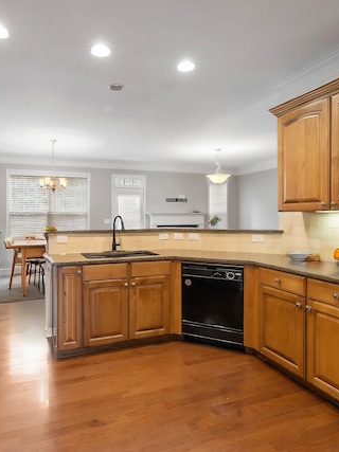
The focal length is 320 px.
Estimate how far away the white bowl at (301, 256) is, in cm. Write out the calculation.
Edge pixels: (286, 255), (313, 256)
Real span ≈ 23.2 cm
Span in the image = sqrt((313 - 286)^2 + (256 - 255)^2) = 27 px
Distance from the camera = focal length * real span / span in the image = 320 * 23.2 / 27 = 275.0 cm
